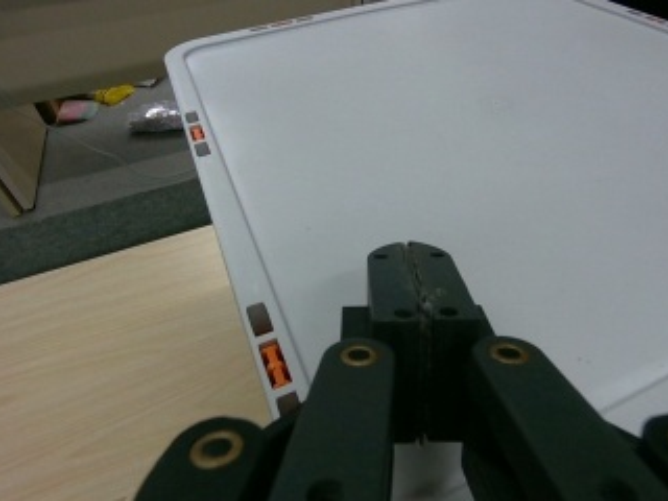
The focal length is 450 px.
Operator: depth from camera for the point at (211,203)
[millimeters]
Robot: I'd estimate 147 mm.
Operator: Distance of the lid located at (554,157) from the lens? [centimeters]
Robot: 15.4 cm from the camera.
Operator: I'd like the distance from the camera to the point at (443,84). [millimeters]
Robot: 197 mm from the camera.
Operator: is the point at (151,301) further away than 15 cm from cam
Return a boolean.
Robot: true
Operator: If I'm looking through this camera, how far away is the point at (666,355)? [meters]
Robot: It's about 0.082 m away.
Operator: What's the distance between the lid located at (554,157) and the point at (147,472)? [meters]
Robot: Straight line: 0.262 m.
